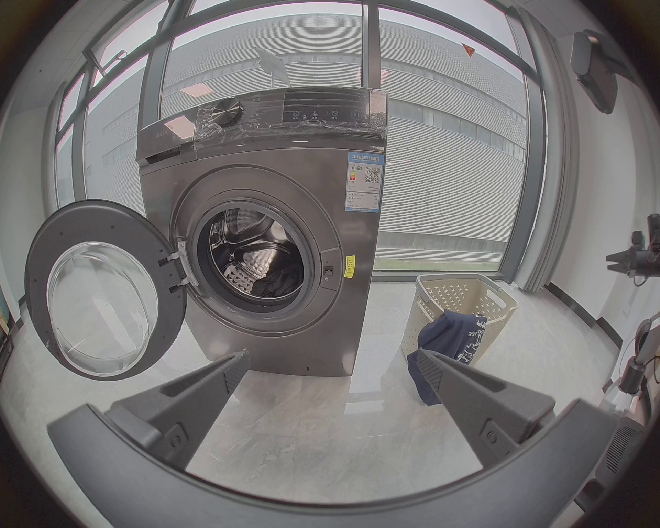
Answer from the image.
### What distance separates the garment at x=446, y=340 from the camera? I need it in centimeters.
41.0 cm

### At what distance from the camera does the drum at x=255, y=257 appear? I need it in centimeters.
71.5 cm

### Can you tell how far the spot at x=303, y=296 is from the camera? I need it in centimeters.
43.1 cm

### Out of the spot at x=380, y=111 and the spot at x=338, y=331, which one is the farther away?
The spot at x=338, y=331

### How far is it from the garment at x=446, y=340 over to the spot at x=338, y=331? I need it in centimeters.
30.2 cm

### Find the difference in distance from the camera, the spot at x=418, y=129 versus the spot at x=382, y=169. I need it in centimeters.
57.3 cm

### For my depth test, please say which of the spot at x=418, y=404 and the spot at x=260, y=107 is the farther object.
The spot at x=418, y=404

### Straight-line distance, the spot at x=380, y=111 to the drum at x=255, y=257? I need it in centimeters.
66.0 cm

